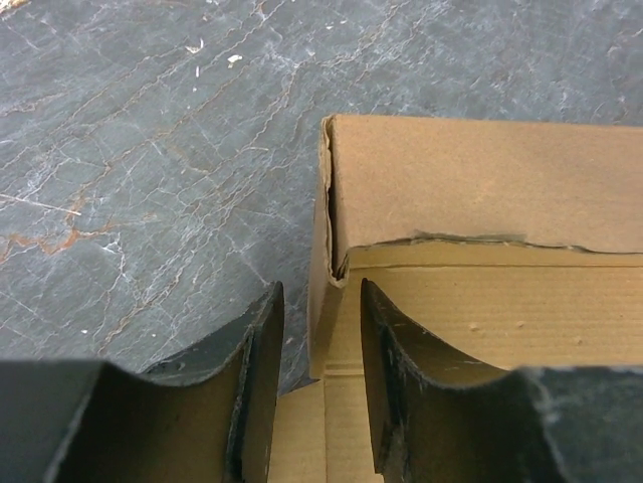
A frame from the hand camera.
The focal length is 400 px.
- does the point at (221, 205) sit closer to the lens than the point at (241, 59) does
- Yes.
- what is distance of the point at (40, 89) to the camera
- 212 mm.
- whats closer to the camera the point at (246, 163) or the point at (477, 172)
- The point at (477, 172).
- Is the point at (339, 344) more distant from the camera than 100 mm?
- Yes.
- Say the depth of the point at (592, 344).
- 180 mm.
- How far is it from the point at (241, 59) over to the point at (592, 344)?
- 238 mm.
